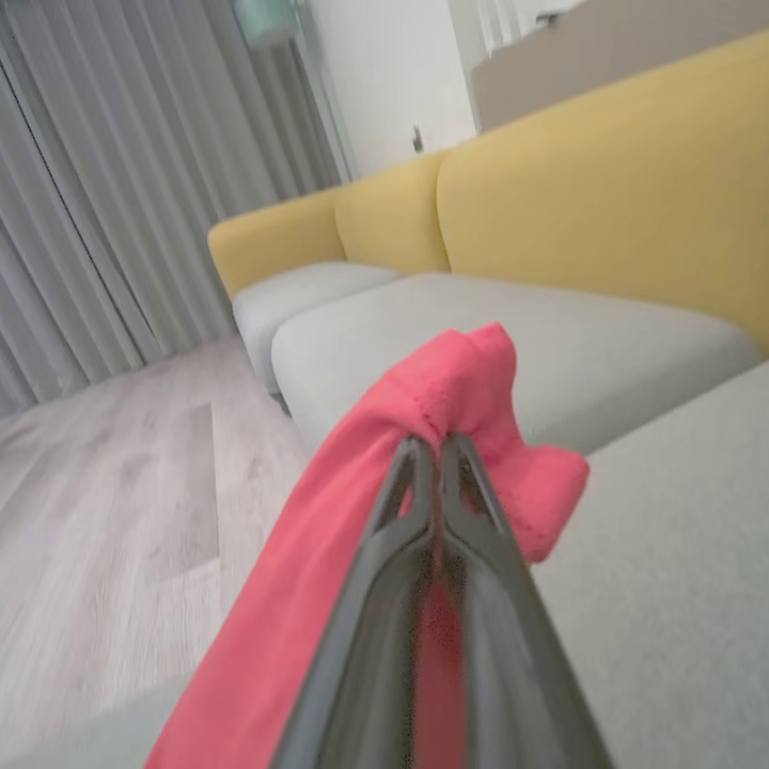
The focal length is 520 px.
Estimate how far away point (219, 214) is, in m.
3.196
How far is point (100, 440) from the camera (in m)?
2.077
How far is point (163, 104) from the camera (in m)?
2.932
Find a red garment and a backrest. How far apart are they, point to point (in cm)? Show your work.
Red garment: pixel (432, 404), depth ~ 10.3 cm
Backrest: pixel (721, 190), depth ~ 70.0 cm
Difference across the image ~ 48.9 cm
Depth difference = 70.0 - 10.3 = 59.7 cm
Total distance = sqrt(difference across the image**2 + depth difference**2) = sqrt(48.9**2 + 59.7**2) = 77.2 cm
